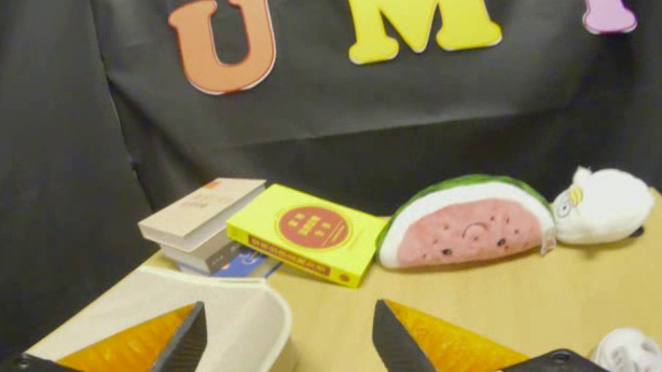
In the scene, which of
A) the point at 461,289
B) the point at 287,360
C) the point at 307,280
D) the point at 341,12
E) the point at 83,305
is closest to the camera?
the point at 287,360

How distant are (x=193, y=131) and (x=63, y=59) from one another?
518 millimetres

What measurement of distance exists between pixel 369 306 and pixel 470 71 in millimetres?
577

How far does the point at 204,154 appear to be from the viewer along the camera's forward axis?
941mm

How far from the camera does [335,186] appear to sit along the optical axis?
86.9 cm

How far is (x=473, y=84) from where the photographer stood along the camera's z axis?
68.8 centimetres

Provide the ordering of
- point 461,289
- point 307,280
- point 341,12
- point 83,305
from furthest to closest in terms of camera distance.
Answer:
point 83,305 > point 341,12 > point 307,280 > point 461,289

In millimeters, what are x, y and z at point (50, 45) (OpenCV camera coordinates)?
(-844, -463, 702)

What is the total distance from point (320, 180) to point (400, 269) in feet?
1.220

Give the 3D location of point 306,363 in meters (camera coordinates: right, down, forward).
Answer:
(-0.025, 0.274, 0.405)

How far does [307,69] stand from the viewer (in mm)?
775

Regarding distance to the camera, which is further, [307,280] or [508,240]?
[307,280]

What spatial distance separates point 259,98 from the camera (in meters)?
0.835

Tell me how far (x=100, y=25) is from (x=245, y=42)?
556 millimetres

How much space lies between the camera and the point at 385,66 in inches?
28.59

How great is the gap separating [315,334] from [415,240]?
22.6 centimetres

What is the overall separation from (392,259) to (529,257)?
0.245 metres

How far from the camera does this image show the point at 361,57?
0.732 m

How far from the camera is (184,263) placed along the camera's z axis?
0.627 m

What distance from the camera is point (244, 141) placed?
0.893 meters

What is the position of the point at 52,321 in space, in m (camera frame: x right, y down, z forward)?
(-0.835, 0.527, 0.728)

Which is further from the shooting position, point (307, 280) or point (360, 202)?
point (360, 202)
